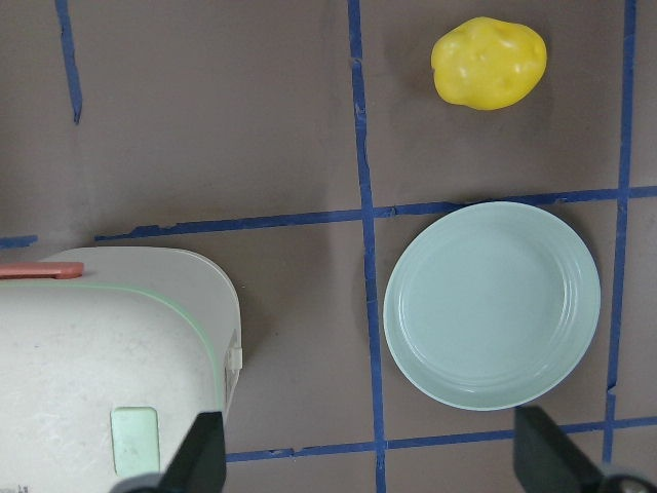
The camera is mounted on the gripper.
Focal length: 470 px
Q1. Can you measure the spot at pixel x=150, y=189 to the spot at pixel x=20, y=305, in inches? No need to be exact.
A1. approx. 7 in

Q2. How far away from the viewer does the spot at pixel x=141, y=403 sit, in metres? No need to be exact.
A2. approx. 0.27 m

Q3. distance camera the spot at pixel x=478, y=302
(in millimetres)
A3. approx. 450 mm

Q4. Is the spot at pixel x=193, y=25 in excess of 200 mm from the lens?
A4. yep

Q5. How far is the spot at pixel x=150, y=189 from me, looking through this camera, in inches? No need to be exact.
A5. approx. 17 in

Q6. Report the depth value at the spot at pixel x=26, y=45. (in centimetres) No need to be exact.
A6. approx. 40 cm

